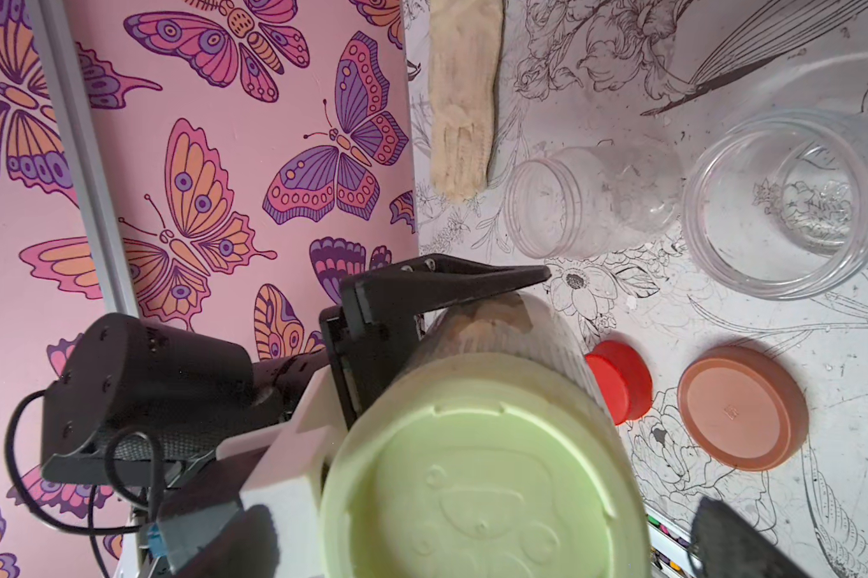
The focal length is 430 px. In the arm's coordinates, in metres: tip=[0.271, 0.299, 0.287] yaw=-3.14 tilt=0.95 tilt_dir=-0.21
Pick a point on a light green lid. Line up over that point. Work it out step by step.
Light green lid: pixel (484, 528)
Where the gripper would land: (494, 526)
Offset right in the picture ≈ -0.002 m
Offset up in the picture ≈ -0.001 m
Picture right, in the arm's axes = (cos(yaw), sin(yaw)) = (cos(-3.14), sin(-3.14)) = (-1.000, -0.002)
Picture up, in the arm's axes = (-sin(yaw), cos(yaw)) = (0.002, -1.000)
Move = offset right × picture right + offset up × picture up = -0.002 × (-1.000, -0.002) + (-0.001) × (0.002, -1.000) = (0.002, 0.001) m
Target = tip + move = (0.271, 0.299) + (0.002, 0.001) = (0.273, 0.300) m
Distance to move = √(0.002² + 0.001²) = 0.002 m
Already lined up (within 0.02 m)? 0.002 < 0.02, so yes
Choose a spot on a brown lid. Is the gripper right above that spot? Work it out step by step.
Brown lid: pixel (743, 406)
Where the gripper would land: (494, 526)
Offset right in the picture ≈ -0.049 m (measured parallel to the ground, though from here the point appears right of the landing spot)
Offset up in the picture ≈ -0.087 m (measured parallel to the ground, though from here the point appears above the landing spot)
Picture right, in the arm's axes = (cos(yaw), sin(yaw)) = (cos(-3.14), sin(-3.14)) = (-1.000, -0.002)
Picture up, in the arm's axes = (-sin(yaw), cos(yaw)) = (0.002, -1.000)
Move = offset right × picture right + offset up × picture up = -0.049 × (-1.000, -0.002) + (-0.087) × (0.002, -1.000) = (0.049, 0.087) m
Target = tip + move = (0.271, 0.299) + (0.049, 0.087) = (0.320, 0.386) m
Distance to move = √(0.049² + 0.087²) = 0.100 m
Lined up (within 0.02 m)? 0.100 ≥ 0.02, so no
